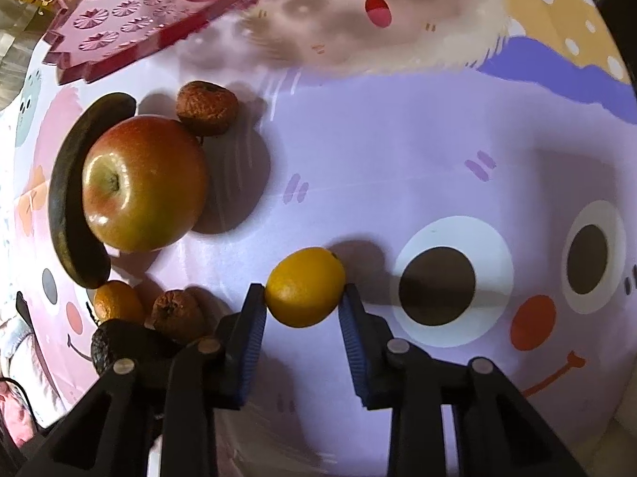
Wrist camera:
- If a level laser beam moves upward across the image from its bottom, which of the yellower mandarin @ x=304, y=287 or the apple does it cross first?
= the yellower mandarin
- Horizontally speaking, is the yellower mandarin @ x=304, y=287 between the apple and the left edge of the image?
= no
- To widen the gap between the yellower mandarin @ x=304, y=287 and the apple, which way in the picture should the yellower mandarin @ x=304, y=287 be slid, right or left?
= right
